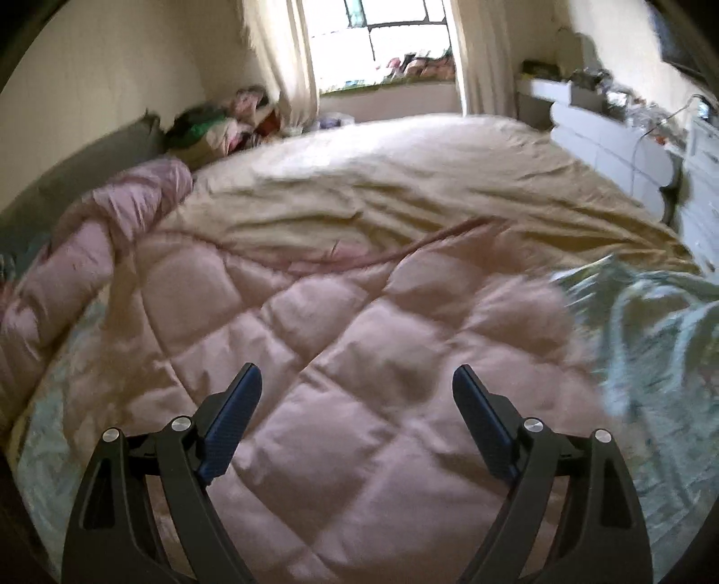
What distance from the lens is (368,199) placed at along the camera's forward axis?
1.644ft

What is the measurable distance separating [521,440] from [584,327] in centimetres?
23.9

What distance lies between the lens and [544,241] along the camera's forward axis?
0.318 metres

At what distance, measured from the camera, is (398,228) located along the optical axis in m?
0.406

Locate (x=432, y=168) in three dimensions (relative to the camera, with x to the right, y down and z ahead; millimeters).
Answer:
(175, -294, 577)

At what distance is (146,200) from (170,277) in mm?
550

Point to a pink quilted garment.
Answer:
(351, 360)

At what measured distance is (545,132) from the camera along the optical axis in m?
1.536

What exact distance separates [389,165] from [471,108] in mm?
1876

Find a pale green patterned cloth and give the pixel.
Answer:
(652, 337)

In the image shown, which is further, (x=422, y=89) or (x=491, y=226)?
(x=422, y=89)

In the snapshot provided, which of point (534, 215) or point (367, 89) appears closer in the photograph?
point (534, 215)

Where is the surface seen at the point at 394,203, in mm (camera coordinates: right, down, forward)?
(67, -164, 470)

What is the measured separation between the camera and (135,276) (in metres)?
0.543

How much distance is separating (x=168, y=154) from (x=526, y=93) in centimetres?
277.4

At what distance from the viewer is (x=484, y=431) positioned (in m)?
0.077

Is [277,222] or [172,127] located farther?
[172,127]

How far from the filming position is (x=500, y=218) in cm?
37.6

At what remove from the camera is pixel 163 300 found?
0.403 m
